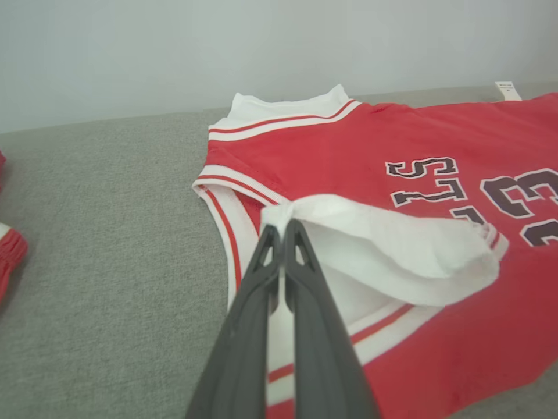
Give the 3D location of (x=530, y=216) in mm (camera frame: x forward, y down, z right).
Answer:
(205, 5, 188)

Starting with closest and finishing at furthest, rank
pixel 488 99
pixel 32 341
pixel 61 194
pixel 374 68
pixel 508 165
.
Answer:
1. pixel 32 341
2. pixel 61 194
3. pixel 508 165
4. pixel 488 99
5. pixel 374 68

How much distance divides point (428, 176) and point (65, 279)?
26.8 centimetres

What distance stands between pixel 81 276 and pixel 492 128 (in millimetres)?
375

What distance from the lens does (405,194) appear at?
21.6 centimetres

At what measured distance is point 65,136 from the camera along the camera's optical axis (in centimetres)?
27.8

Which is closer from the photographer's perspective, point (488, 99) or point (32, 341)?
point (32, 341)

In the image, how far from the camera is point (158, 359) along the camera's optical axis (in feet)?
0.442

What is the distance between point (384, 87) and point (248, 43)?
257mm

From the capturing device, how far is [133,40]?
1.228 feet

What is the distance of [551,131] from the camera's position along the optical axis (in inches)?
11.36

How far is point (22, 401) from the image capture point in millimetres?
120

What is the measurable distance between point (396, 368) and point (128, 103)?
1.542 ft

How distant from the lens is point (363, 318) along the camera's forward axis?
149mm

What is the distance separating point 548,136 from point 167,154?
1.231ft

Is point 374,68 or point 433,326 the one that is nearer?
point 433,326

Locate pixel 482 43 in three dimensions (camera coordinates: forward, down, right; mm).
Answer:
(503, -297, 366)

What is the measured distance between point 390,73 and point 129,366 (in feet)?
1.822

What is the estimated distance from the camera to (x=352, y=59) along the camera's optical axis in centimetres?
46.8

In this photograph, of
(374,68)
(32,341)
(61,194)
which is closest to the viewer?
(32,341)

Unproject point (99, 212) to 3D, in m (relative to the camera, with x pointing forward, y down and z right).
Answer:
(0.197, 0.002, -0.126)

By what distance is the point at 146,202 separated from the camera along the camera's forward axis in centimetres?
20.4

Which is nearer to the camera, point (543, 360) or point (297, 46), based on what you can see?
point (543, 360)
